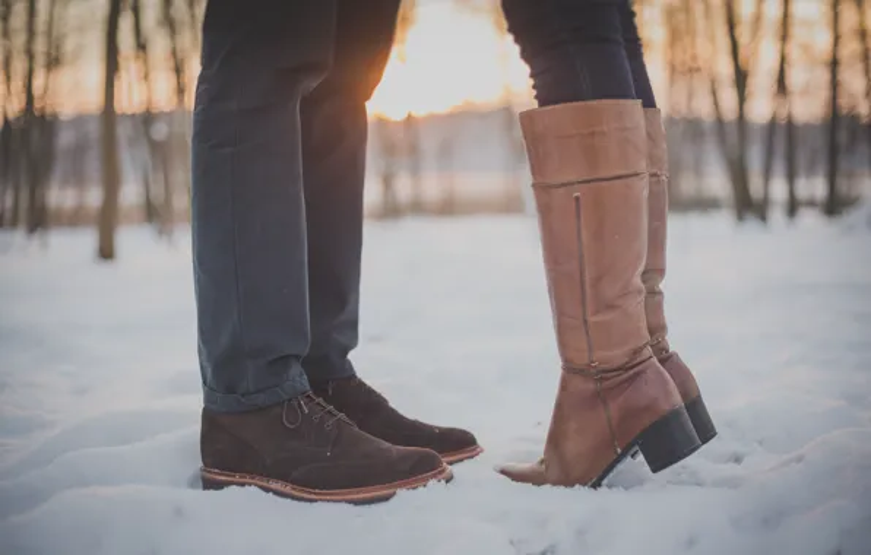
Operator: How far does the camera sit from the boot heel at (668, 440)? Reply in plain English.
Robot: The distance from the camera to the boot heel at (668, 440) comes out to 1.079 m.
Operator: distance the boot sole at (320, 494) and the rolled trouser cuff at (257, 396)
Reply in plain English.
Robot: The direct distance between the boot sole at (320, 494) and the rolled trouser cuff at (257, 396) works out to 0.137 m.
Operator: Are the camera and the rolled trouser cuff at (257, 396) separated by more than 0.85 m? (yes/no)
Robot: yes
Operator: Work out how far the brown leather riding boot at (599, 297) is from the camera's viewpoint. Reply in plain English.
Robot: The distance from the camera to the brown leather riding boot at (599, 297) is 1.102 m.
Operator: At what distance from the camera does the boot sole at (320, 494) appear? Reply in plain English.
Robot: The distance from the camera to the boot sole at (320, 494) is 1.091 m.
Operator: depth of pixel (266, 319)
Reply in plain English.
Robot: Along the camera's viewing axis, pixel (266, 319) is 1.095 m out.
Operator: what depth is pixel (569, 47) at
Reply in plain English.
Robot: Pixel (569, 47) appears at a camera distance of 1.122 m.
Operator: How far back from the lens is pixel (569, 174)? Reply in plain English.
Robot: In this image, the depth of pixel (569, 174) is roughly 1.104 m.
